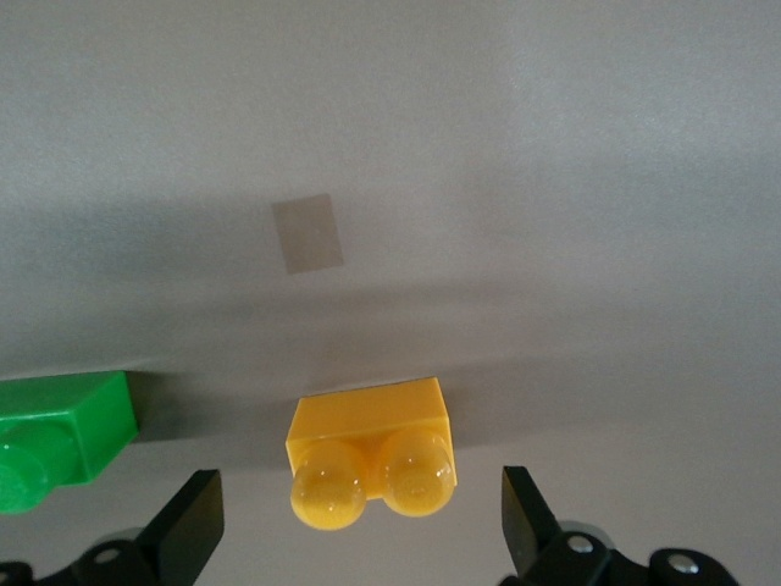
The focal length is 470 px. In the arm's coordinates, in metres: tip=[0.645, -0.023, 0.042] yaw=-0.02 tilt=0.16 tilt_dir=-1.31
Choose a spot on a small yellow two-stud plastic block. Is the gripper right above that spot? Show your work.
Small yellow two-stud plastic block: at (375, 442)
Going straight down, the gripper lands at: (365, 447)
Gap right in the image ~ 0.004 m
Gap up in the image ~ 0.001 m
Image right, in the arm's axes = (cos(yaw), sin(yaw)) = (cos(-0.02), sin(-0.02)) = (1.000, -0.020)
Image up, in the arm's axes = (-sin(yaw), cos(yaw)) = (0.020, 1.000)
Move = gap right * image right + gap up * image up = 0.004 * (1.000, -0.020) + 0.001 * (0.020, 1.000) = (0.004, 0.001) m
Goal = tip + move = (0.645, -0.023) + (0.004, 0.001) = (0.649, -0.022) m
Distance to move = sqrt(0.004**2 + 0.001**2) = 0.004 m
Lined up (within 0.02 m)? 0.004 < 0.02, so yes
